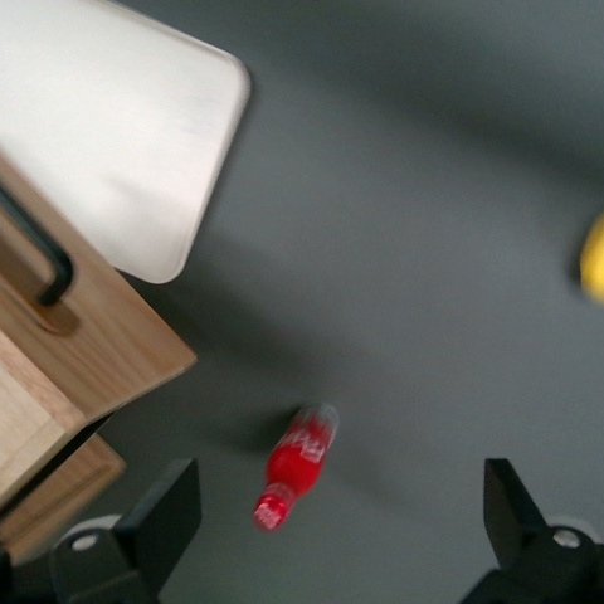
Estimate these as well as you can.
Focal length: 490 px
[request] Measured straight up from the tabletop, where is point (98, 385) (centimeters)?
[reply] 27.2
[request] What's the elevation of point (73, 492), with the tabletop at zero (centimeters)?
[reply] 7.7
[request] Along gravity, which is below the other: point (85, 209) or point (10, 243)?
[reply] point (85, 209)
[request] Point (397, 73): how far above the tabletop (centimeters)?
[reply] 0.0
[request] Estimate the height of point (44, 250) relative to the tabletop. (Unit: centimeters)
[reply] 26.9
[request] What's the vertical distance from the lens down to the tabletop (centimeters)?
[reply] 54.2
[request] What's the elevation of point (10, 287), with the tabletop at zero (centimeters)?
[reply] 27.6
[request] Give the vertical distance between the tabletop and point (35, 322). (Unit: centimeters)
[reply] 27.8
